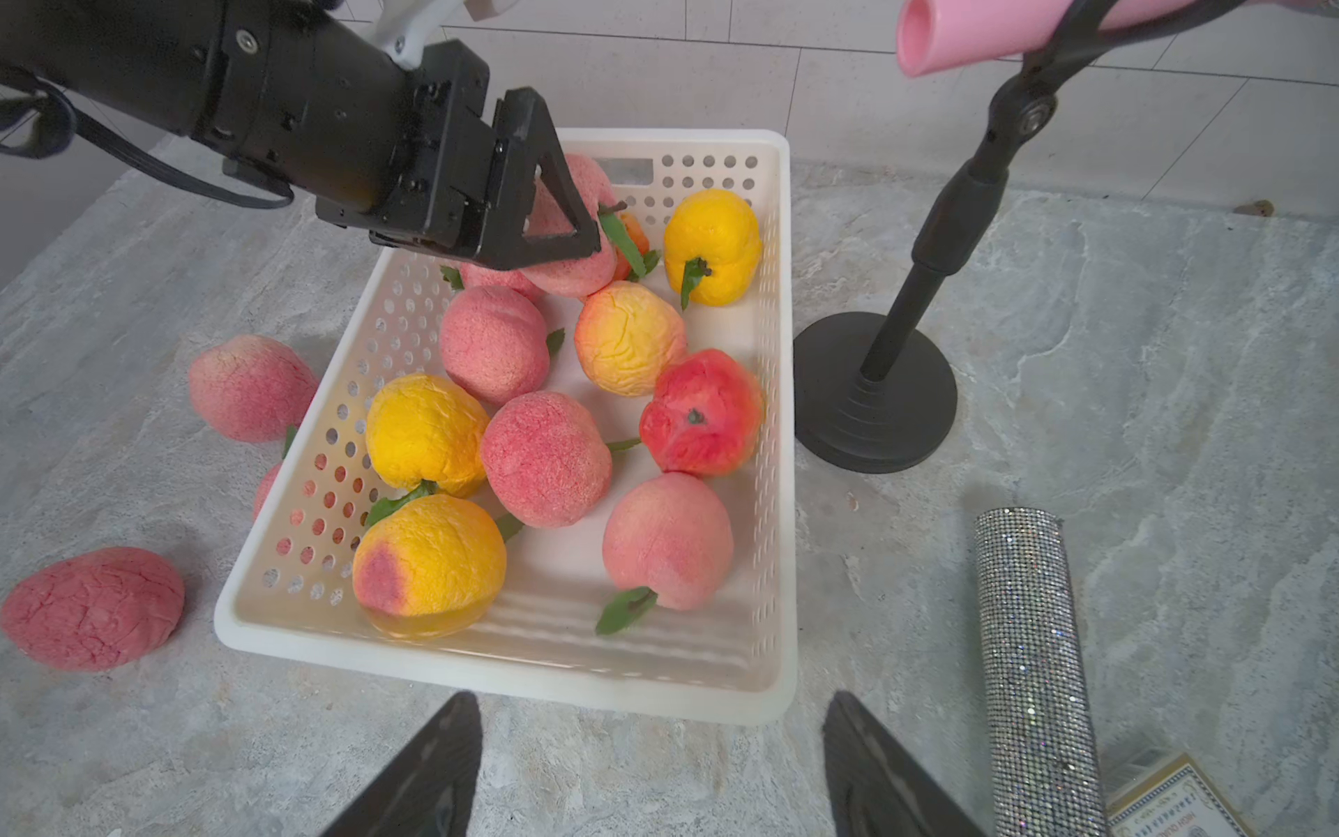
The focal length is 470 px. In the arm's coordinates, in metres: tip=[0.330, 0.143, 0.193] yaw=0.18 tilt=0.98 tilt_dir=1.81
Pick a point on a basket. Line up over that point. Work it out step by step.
Basket: at (508, 670)
Going straight down, the gripper lands at: (673, 720)
Gap right in the picture ≈ -0.066 m
Gap up in the picture ≈ 0.016 m
Picture right, in the arm's axes = (cos(yaw), sin(yaw)) = (cos(0.18), sin(0.18)) = (0.984, 0.179)
Picture up, in the arm's axes = (-sin(yaw), cos(yaw)) = (-0.179, 0.984)
Move = gap right × picture right + gap up × picture up = -0.066 × (0.984, 0.179) + 0.016 × (-0.179, 0.984) = (-0.068, 0.004) m
Goal = tip + move = (0.330, 0.143) + (-0.068, 0.004) = (0.262, 0.147) m
Length of the move = √((-0.068)² + 0.004²) = 0.068 m
Lined up to begin with (within 0.02 m)? 0.068 ≥ 0.02, so no
